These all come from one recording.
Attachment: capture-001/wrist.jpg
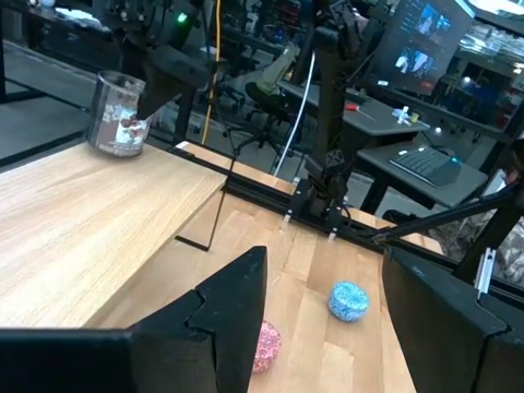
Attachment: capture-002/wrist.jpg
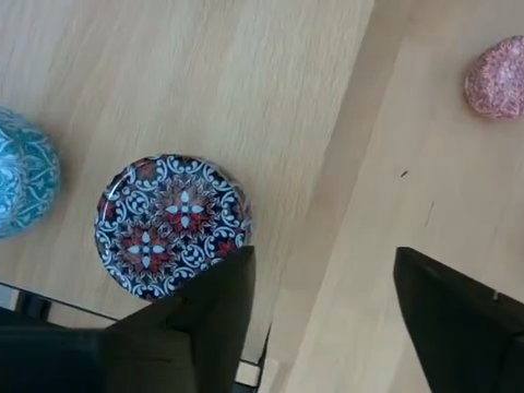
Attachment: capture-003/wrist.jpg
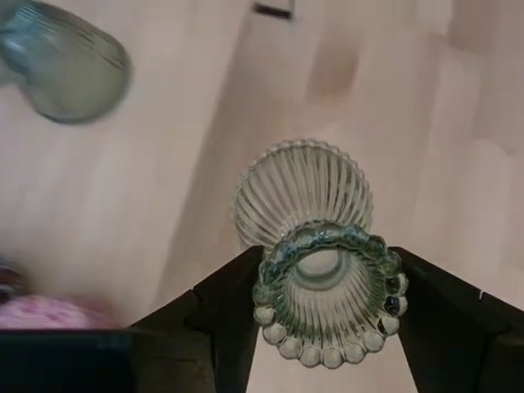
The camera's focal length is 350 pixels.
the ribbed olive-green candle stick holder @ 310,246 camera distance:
86 mm
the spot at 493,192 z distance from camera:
353 mm
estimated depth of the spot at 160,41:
249 mm
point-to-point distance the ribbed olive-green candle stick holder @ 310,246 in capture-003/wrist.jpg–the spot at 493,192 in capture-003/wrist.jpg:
354 mm
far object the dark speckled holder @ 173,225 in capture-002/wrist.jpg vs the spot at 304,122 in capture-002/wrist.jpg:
The spot at 304,122 in capture-002/wrist.jpg
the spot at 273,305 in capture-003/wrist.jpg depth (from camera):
85 mm
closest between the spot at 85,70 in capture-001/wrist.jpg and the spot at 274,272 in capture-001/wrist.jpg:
The spot at 274,272 in capture-001/wrist.jpg
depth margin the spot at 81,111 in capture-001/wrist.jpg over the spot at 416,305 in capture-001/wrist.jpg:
2886 mm
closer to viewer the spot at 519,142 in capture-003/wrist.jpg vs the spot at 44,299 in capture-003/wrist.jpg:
The spot at 44,299 in capture-003/wrist.jpg
